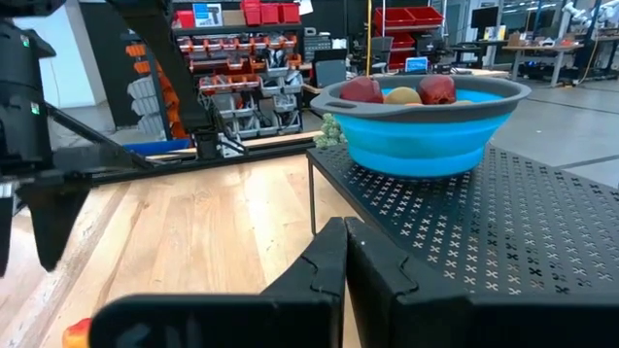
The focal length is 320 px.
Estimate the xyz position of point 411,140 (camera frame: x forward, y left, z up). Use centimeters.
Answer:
(26.8, -8.7, 2.9)

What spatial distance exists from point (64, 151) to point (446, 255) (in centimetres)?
29.5

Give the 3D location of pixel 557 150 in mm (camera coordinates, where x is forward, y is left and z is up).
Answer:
(2950, -2358, 226)

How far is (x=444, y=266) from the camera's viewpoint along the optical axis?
0.649ft

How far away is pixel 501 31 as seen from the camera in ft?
15.921

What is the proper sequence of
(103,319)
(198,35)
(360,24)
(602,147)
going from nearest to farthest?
(103,319) → (198,35) → (602,147) → (360,24)

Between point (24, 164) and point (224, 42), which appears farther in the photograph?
point (224, 42)

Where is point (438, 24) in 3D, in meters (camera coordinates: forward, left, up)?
(4.466, -1.849, 2.133)

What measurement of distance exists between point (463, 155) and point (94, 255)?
0.503 metres

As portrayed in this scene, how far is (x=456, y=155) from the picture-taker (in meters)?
0.284

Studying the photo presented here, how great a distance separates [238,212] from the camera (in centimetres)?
55.0

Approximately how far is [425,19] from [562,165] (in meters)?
2.826

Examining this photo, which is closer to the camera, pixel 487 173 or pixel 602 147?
pixel 487 173

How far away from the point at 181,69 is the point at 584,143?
12.659 ft

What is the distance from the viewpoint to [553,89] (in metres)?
5.246

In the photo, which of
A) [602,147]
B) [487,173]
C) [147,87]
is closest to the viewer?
[487,173]

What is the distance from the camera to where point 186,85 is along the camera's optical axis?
625 mm

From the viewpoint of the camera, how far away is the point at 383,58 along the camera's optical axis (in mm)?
3563

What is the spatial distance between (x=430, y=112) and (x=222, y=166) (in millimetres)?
599

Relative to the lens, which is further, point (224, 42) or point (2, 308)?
point (224, 42)

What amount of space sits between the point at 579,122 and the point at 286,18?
3705mm

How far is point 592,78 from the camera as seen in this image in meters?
5.291

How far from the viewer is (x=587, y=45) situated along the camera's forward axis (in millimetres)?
4907
